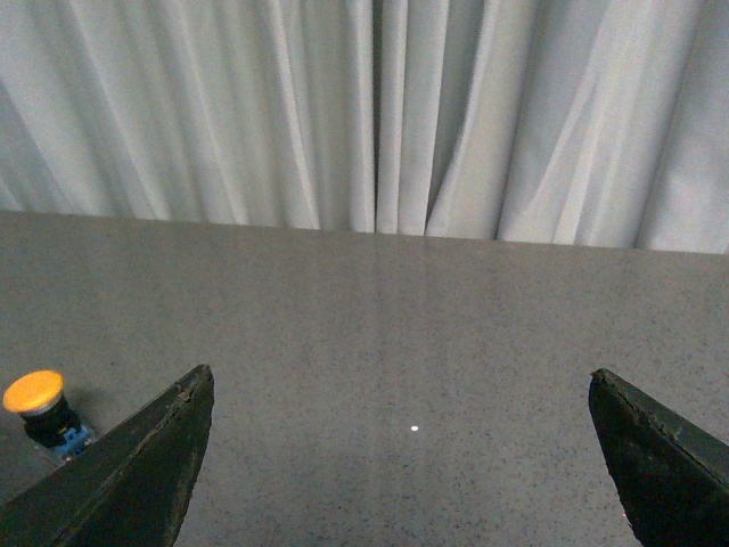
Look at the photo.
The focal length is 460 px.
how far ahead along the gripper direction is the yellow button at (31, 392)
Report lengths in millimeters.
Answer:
approx. 162 millimeters
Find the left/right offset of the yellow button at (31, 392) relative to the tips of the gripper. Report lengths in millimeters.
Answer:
left 248 millimeters
